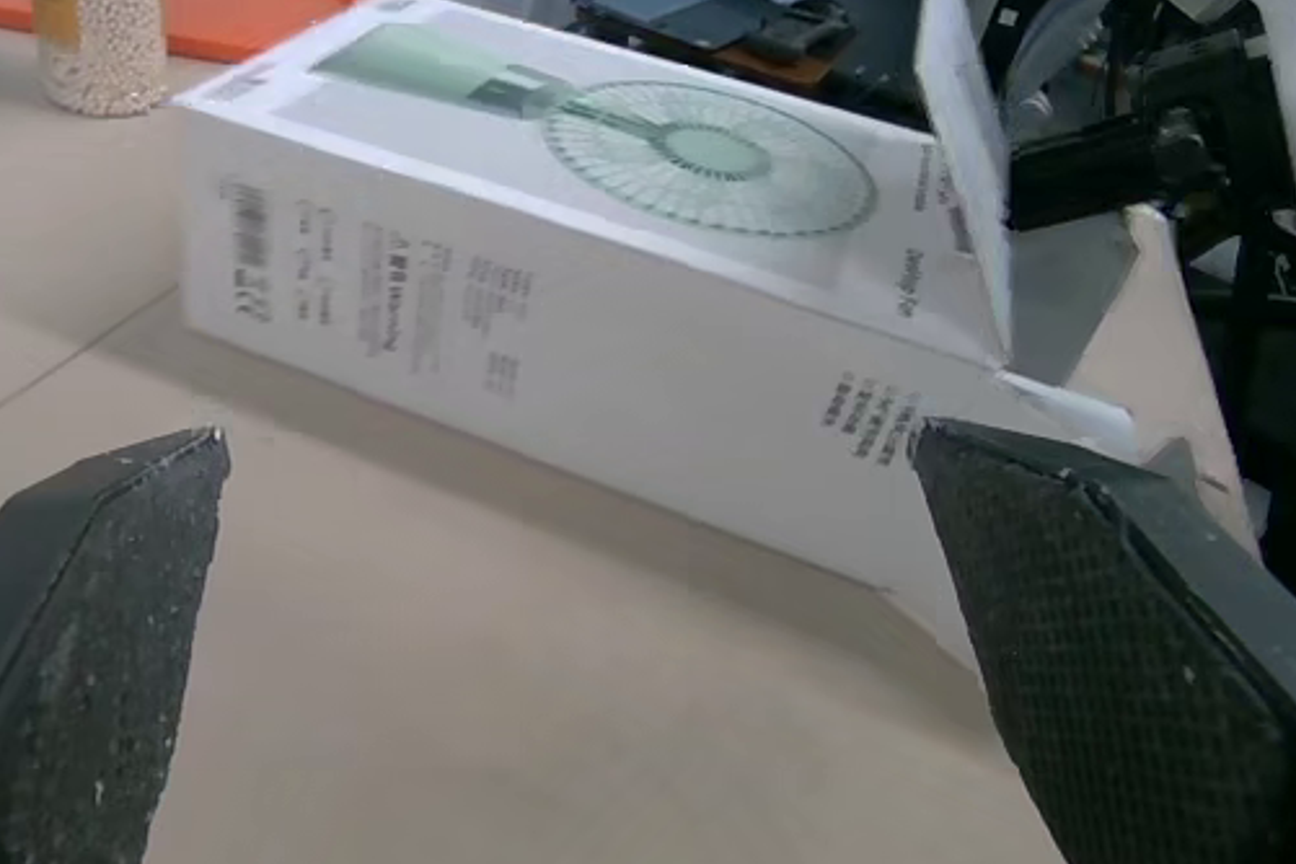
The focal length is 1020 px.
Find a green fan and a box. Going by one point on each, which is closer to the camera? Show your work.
Green fan: at (697, 156), depth ~ 32.9 cm
Box: at (697, 291), depth ~ 27.1 cm
Comparison: 27.1 < 32.9
Closer: box
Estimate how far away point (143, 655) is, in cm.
7.8
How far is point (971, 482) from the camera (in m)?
0.092
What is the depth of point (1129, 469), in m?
0.077
